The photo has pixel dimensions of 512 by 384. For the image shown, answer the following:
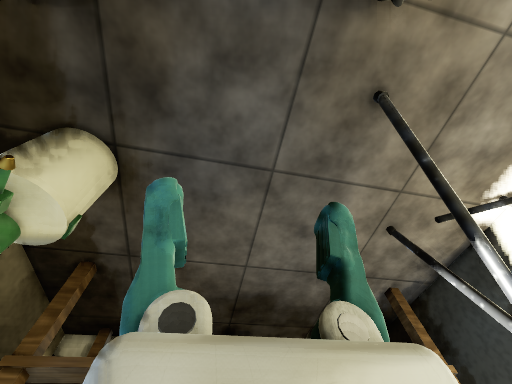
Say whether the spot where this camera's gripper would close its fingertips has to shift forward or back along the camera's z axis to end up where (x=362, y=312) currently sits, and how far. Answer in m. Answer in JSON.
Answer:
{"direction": "back", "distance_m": 0.052}

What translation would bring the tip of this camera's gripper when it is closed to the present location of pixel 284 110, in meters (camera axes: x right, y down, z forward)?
(0.068, -0.199, 0.403)

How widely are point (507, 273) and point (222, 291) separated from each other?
2.641ft

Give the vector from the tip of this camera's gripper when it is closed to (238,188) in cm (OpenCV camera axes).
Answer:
(-4.8, -1.8, 51.3)

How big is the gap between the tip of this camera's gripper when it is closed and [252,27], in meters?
0.45

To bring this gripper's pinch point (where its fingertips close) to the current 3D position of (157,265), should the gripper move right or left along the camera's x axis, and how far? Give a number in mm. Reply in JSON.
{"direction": "left", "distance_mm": 30}

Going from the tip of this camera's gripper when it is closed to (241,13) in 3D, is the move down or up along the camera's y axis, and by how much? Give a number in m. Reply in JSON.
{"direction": "up", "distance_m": 0.346}

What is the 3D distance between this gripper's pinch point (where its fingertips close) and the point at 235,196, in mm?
530

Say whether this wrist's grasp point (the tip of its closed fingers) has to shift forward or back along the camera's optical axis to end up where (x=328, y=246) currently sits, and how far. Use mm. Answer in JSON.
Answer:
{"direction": "back", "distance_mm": 26}

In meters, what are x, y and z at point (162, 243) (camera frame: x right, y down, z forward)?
(-0.033, 0.018, 0.079)

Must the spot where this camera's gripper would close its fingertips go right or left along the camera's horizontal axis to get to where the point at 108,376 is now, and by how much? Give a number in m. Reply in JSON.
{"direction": "left", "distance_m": 0.022}

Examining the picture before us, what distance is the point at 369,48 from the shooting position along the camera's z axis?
0.47 m

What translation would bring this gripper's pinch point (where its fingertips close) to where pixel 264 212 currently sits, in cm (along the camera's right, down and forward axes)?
(2.8, 5.5, 56.5)

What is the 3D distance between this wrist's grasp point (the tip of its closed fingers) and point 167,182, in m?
0.05

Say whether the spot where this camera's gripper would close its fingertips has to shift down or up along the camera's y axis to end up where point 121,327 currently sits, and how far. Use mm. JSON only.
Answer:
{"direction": "down", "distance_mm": 27}

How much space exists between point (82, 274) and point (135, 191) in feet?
1.18

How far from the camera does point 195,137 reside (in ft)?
1.80

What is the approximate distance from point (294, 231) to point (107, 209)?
1.869 ft

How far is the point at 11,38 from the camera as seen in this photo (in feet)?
1.39

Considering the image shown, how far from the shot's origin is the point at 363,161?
0.61 m
